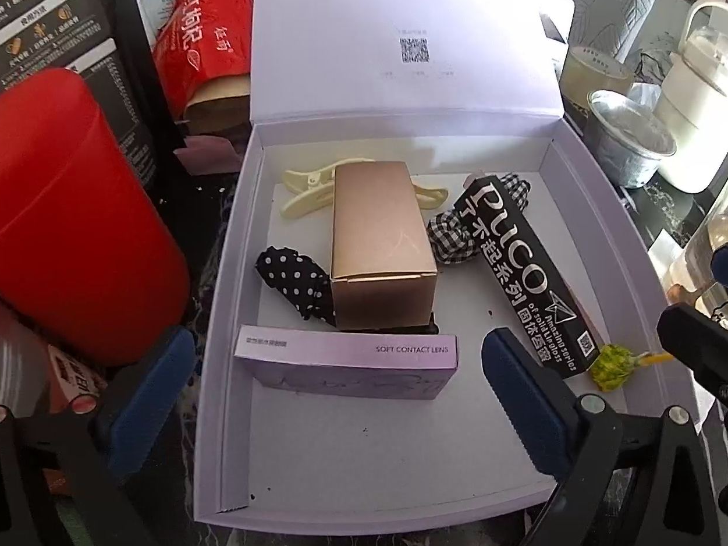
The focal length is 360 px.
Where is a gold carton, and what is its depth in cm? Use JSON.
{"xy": [383, 233], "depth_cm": 16.1}
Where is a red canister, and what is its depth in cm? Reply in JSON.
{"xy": [52, 210], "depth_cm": 10.3}
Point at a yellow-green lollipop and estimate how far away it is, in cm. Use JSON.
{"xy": [607, 364], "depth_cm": 13.5}
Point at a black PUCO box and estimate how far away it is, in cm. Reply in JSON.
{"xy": [517, 274], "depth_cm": 16.5}
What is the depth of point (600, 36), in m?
0.387
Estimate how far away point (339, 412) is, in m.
0.159
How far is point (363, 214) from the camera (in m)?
0.174
